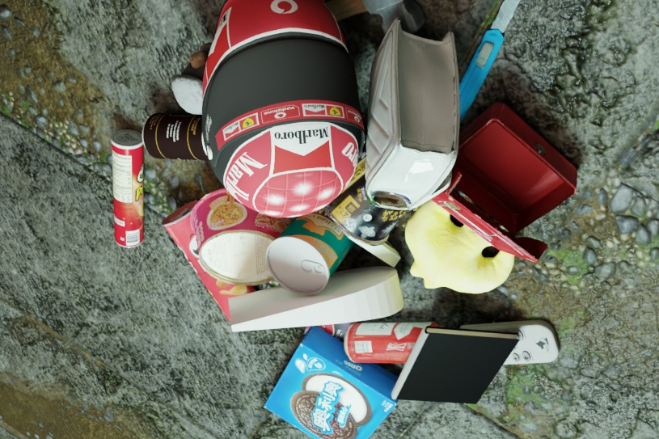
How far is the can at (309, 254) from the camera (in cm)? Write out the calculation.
Edges: (336, 224), (279, 284)
Real size parallel to the image plane ≈ 12.4 cm
Size in pixels = √((336 - 279)² + (284 - 224)²) = 83 px
Focal length ≈ 740 px
Depth = focal length · real size / size in pixels = 740 · 12.4 / 83 = 110.6 cm
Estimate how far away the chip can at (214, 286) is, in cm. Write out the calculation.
Edges: (164, 219), (231, 318)
Real size parallel to the image plane ≈ 20.7 cm
Size in pixels = √((231 - 164)² + (318 - 219)²) = 120 px
Depth = focal length · real size / size in pixels = 740 · 20.7 / 120 = 127.7 cm
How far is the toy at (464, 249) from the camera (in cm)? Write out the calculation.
Edges: (407, 221), (501, 284)
Real size parallel to the image plane ≈ 16.5 cm
Size in pixels = √((501 - 407)² + (284 - 221)²) = 113 px
Depth = focal length · real size / size in pixels = 740 · 16.5 / 113 = 108.1 cm
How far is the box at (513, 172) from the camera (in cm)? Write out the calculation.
Edges: (462, 130), (560, 203)
Real size parallel to the image plane ≈ 15.9 cm
Size in pixels = √((560 - 462)² + (203 - 130)²) = 122 px
Depth = focal length · real size / size in pixels = 740 · 15.9 / 122 = 96.4 cm
